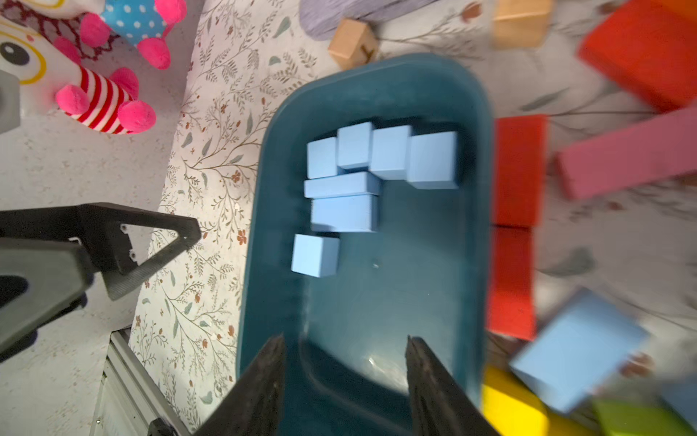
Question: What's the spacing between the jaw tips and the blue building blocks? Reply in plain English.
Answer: From the fingertips, the distance to the blue building blocks comes to 122 millimetres.

